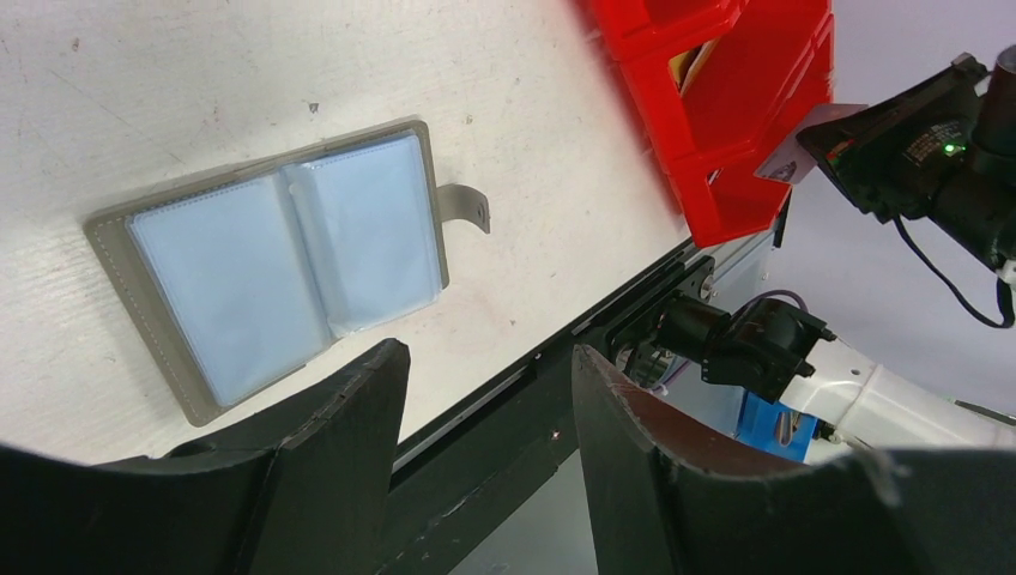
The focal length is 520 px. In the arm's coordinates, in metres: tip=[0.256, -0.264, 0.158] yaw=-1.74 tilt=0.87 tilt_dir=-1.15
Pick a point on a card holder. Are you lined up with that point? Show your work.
Card holder: pixel (262, 260)
Spot straight below the gripper: (284, 236)
Error right in the picture ≈ -0.012 m
Error up in the picture ≈ -0.009 m
Picture right, in the arm's axes = (cos(yaw), sin(yaw)) = (cos(-1.74), sin(-1.74)) = (-0.168, -0.986)
Picture up, in the arm's axes = (-sin(yaw), cos(yaw)) = (0.986, -0.168)
Move = error right × picture right + error up × picture up = -0.012 × (-0.168, -0.986) + (-0.009) × (0.986, -0.168) = (-0.007, 0.013) m
New position = tip + move = (0.256, -0.264) + (-0.007, 0.013) = (0.249, -0.251) m
Length of the move = √((-0.007)² + 0.013²) = 0.015 m
Lined up (within 0.02 m)? 0.015 < 0.02, so yes
